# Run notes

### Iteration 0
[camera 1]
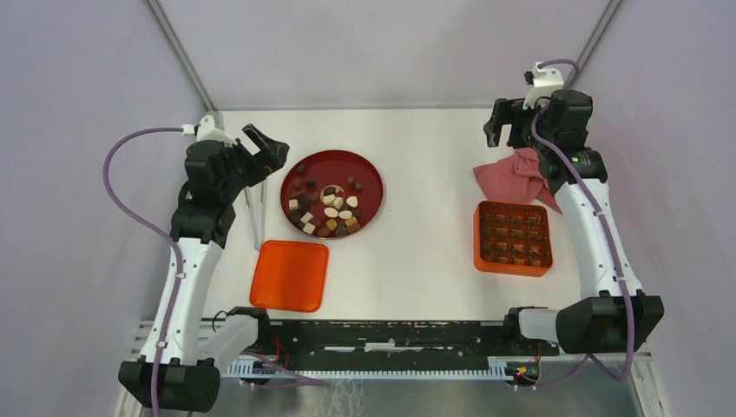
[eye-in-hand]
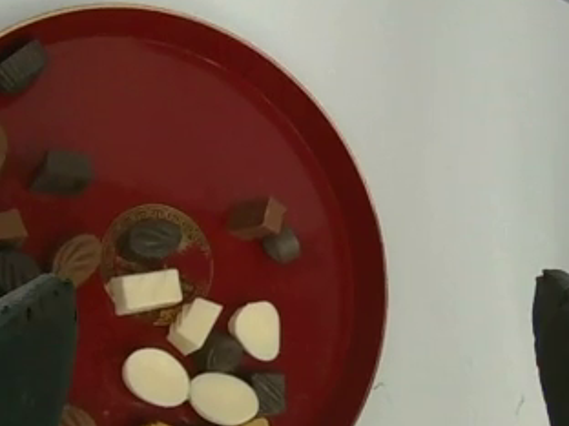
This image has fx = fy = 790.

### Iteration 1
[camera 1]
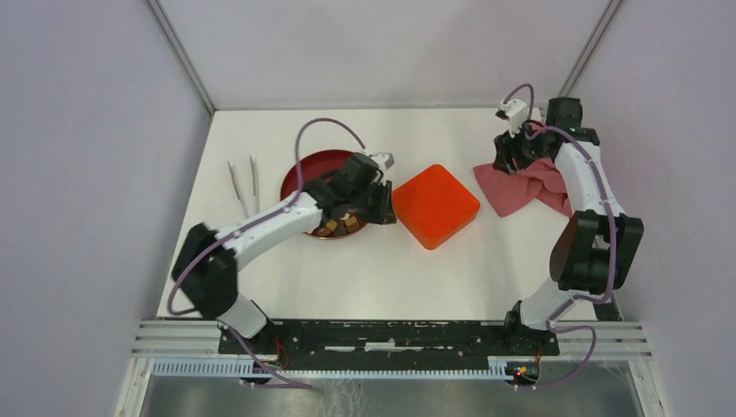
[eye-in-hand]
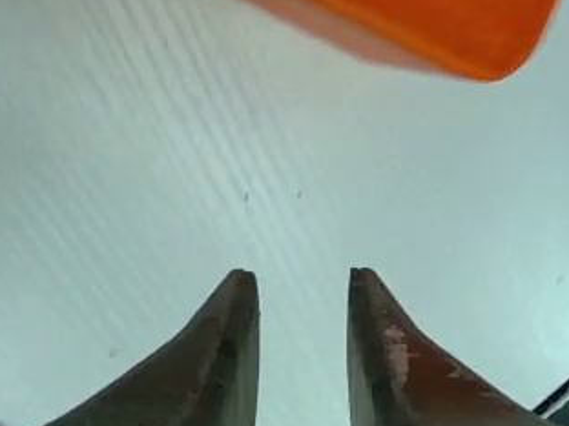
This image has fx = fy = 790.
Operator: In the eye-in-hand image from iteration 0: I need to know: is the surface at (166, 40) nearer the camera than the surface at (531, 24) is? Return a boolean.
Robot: True
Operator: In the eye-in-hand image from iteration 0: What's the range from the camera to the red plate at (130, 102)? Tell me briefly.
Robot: Roughly 18.5 inches.
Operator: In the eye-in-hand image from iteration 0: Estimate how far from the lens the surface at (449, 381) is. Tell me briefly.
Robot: Somewhere near 22.1 inches.
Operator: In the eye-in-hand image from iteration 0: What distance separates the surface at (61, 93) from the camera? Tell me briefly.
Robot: Looks like 17.7 inches.
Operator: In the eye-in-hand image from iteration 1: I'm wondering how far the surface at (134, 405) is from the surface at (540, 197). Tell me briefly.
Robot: Around 11.0 inches, point to point.
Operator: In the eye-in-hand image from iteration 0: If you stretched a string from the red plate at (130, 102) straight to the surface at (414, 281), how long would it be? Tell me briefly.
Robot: Close to 9.4 inches.
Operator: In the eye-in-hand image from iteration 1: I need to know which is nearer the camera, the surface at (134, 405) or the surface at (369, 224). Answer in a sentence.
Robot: The surface at (134, 405) is closer to the camera.
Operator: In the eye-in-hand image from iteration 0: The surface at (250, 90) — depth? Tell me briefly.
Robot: About 20.4 inches.
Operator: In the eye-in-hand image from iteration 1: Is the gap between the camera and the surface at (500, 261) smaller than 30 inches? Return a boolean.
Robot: True
